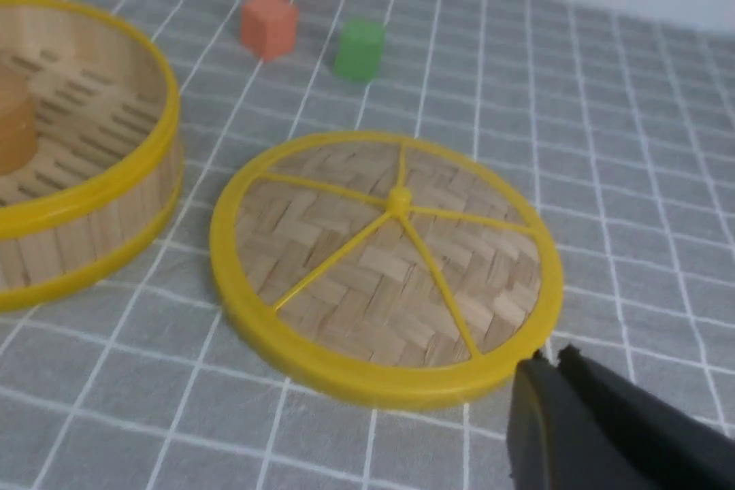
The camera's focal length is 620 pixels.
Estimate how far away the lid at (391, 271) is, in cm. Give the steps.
Physical size ~ 21.1 cm
Opposite edges: (218, 240), (560, 302)
Apparent size = sqrt((560 - 218)**2 + (302 - 240)**2) = 348 px
Depth = focal length * physical size / apparent size = 620 * 21.1 / 348 = 37.6 cm
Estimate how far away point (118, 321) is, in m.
0.35
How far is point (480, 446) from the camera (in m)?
0.32
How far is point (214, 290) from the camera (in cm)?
37.6
